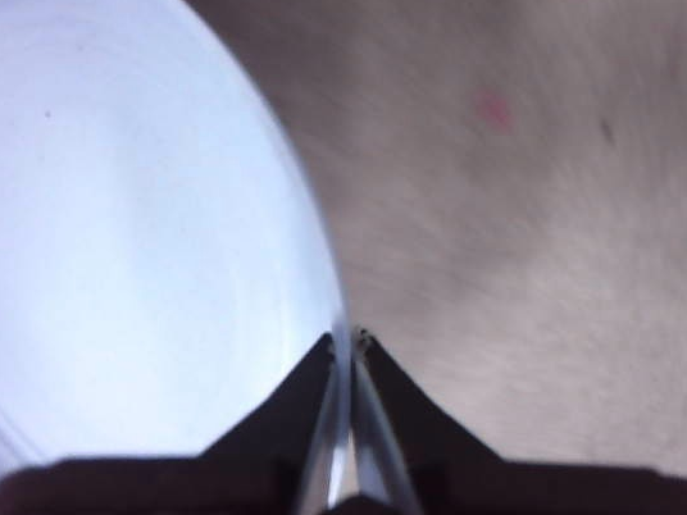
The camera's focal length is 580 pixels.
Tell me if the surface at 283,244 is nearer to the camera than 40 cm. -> yes
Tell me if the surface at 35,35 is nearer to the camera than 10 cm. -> no
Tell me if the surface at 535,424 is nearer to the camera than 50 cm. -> yes
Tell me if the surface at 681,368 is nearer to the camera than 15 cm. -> no
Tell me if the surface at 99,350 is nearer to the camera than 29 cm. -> yes
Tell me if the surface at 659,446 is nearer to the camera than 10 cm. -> no
